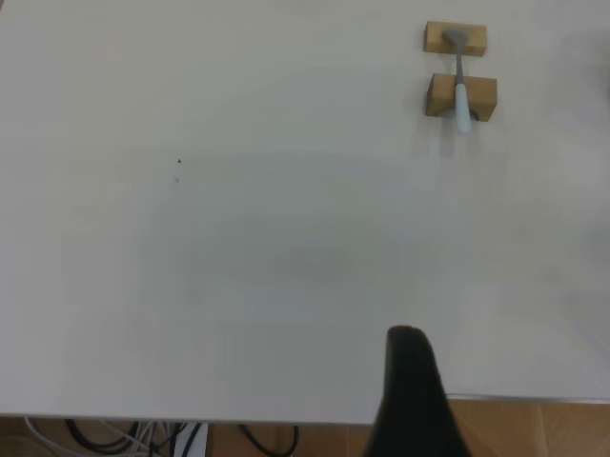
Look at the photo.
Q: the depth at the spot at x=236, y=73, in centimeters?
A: 59.9
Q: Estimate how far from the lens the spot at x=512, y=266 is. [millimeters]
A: 514
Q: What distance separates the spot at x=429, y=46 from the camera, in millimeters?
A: 609
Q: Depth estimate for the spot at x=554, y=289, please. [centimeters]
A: 50.5
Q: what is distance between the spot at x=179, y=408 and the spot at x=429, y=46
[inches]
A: 16.9
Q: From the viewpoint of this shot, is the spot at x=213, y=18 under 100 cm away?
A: yes
